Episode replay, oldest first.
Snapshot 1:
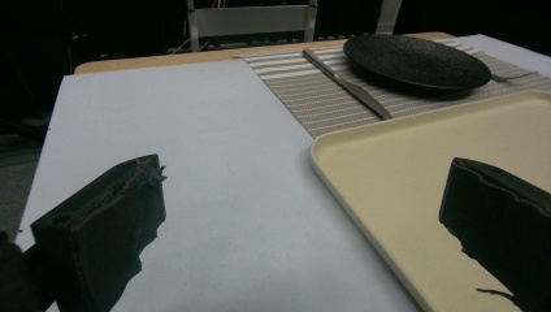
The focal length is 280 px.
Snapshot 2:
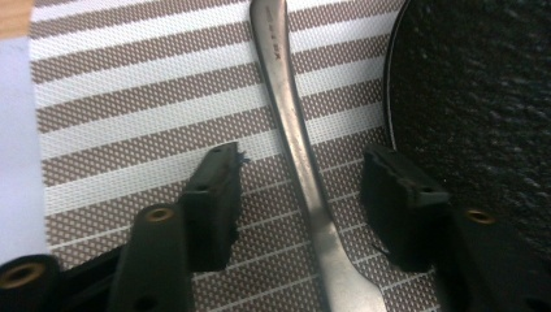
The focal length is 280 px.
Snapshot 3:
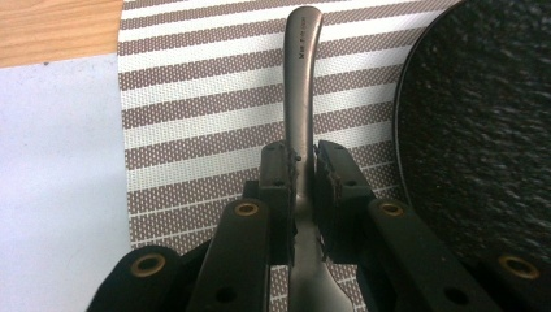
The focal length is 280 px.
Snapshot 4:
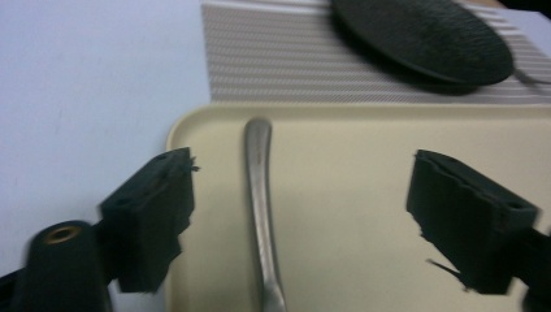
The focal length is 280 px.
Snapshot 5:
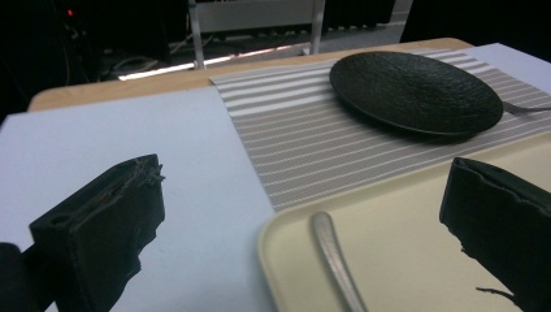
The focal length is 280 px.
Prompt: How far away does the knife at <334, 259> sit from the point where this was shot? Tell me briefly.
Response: Roughly 19.9 cm.

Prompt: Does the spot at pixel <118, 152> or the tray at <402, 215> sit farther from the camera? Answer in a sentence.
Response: The spot at pixel <118, 152>, it's more distant.

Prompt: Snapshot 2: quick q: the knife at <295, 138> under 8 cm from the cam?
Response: No.

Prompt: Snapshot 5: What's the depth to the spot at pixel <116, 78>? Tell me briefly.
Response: 162.9 cm or so.

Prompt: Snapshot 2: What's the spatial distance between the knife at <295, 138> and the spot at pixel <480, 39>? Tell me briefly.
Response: About 9.6 cm, straight-line.

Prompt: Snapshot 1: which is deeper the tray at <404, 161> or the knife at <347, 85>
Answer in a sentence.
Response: It would be the knife.

